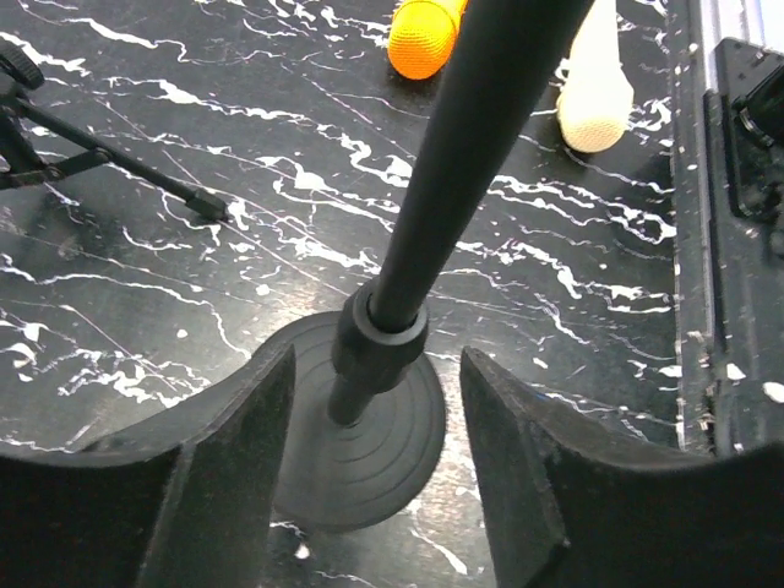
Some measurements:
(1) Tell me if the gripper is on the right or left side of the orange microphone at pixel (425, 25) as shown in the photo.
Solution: left
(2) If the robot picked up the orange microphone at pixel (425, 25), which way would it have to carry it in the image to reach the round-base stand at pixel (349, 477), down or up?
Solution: down
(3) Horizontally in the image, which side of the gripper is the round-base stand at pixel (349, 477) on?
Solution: left
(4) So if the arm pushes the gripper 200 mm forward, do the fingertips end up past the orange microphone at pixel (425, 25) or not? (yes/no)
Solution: no
